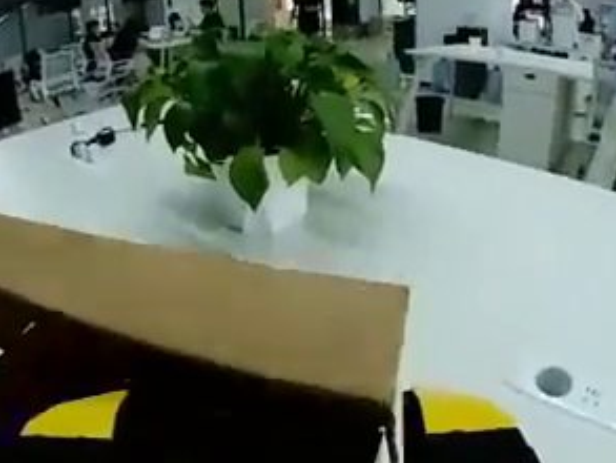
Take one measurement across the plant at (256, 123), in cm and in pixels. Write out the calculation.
True size ~ 19.3 cm
Edges: (256, 43), (256, 207)
Size in the image = 207 - 43 = 164 px
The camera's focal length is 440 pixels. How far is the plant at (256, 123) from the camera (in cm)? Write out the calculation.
Depth = focal length * true size / size in the image = 440 * 19.3 / 164 = 51.8 cm
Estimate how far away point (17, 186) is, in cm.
93.8
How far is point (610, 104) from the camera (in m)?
2.00
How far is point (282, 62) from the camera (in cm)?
50.6
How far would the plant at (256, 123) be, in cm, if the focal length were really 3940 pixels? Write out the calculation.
Depth = focal length * true size / size in the image = 3940 * 19.3 / 164 = 463.7 cm
